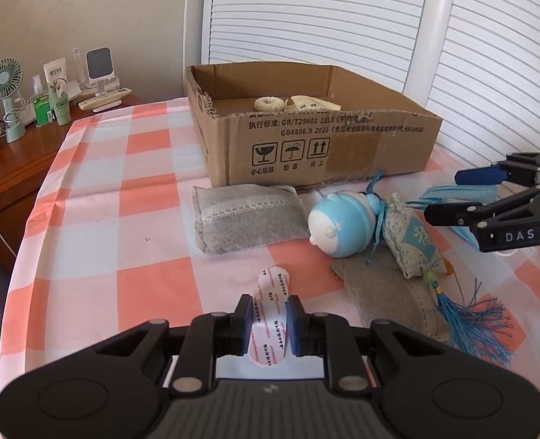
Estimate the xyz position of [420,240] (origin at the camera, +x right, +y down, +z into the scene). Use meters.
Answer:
(0.102, 0.013, 0.172)

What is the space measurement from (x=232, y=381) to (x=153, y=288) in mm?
130

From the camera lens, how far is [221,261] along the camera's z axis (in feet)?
0.629

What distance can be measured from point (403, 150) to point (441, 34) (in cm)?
30.9

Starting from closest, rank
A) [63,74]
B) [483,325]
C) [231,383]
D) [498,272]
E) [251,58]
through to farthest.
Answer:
1. [231,383]
2. [483,325]
3. [498,272]
4. [63,74]
5. [251,58]

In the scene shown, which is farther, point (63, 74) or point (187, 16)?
point (187, 16)

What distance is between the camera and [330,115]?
21.3 centimetres

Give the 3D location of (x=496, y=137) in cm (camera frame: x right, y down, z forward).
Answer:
(39.3, -15.0, 35.9)

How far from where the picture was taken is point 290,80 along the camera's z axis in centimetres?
42.6

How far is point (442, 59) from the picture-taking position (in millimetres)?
371

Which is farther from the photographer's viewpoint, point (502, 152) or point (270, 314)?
point (502, 152)

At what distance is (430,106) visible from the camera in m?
0.433

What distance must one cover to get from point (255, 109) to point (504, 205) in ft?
1.039

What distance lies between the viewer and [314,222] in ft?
0.624

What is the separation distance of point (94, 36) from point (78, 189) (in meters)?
0.738

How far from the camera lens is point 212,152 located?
0.687 ft

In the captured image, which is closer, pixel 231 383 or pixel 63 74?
pixel 231 383

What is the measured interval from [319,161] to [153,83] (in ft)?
2.905

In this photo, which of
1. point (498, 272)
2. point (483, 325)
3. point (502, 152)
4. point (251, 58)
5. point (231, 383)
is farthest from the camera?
point (251, 58)

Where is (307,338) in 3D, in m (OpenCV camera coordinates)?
(0.014, 0.044, 0.097)

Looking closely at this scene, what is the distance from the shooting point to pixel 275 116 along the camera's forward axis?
19.7 cm

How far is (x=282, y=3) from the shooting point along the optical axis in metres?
0.578

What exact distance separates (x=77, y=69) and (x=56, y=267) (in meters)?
0.705
